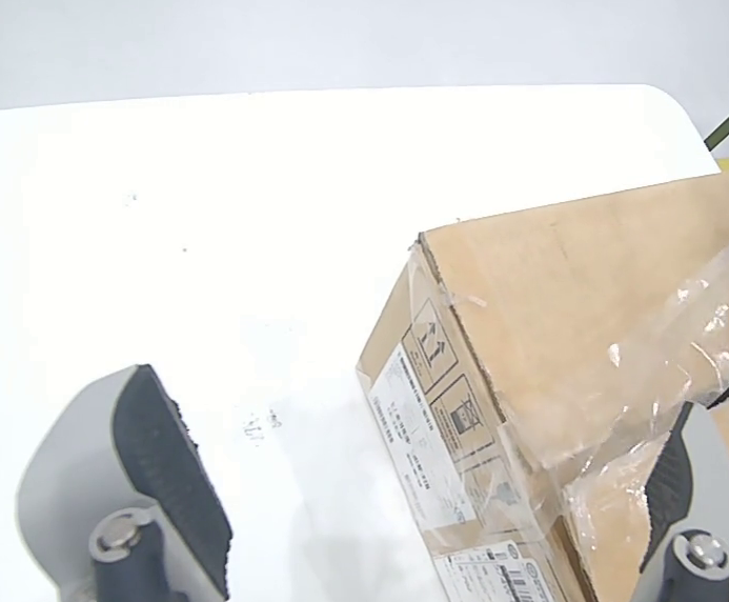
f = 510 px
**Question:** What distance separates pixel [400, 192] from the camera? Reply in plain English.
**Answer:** Looks like 45.5 centimeters.

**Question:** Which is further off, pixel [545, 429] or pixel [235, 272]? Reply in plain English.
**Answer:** It would be pixel [235, 272].

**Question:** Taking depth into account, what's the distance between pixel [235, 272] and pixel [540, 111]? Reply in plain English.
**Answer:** Just about 37.1 centimeters.

